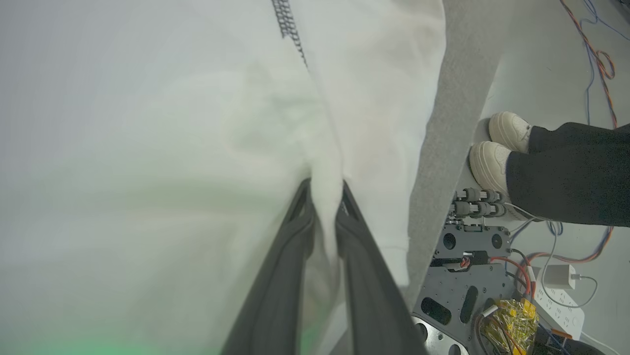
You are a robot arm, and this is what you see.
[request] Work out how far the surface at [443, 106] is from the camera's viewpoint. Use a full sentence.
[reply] Along the camera's viewing axis, the surface at [443, 106] is 0.177 meters out.
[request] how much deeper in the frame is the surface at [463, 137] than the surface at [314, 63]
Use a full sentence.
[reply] Relative to the surface at [314, 63], the surface at [463, 137] is further back by 0.033 meters.
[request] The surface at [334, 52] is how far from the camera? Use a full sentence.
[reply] The camera is separated from the surface at [334, 52] by 0.153 meters.
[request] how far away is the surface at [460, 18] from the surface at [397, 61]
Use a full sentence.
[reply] The segment joining the surface at [397, 61] and the surface at [460, 18] has a length of 0.093 meters.
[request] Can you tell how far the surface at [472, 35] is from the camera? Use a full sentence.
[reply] From the lens, the surface at [472, 35] is about 0.198 meters away.
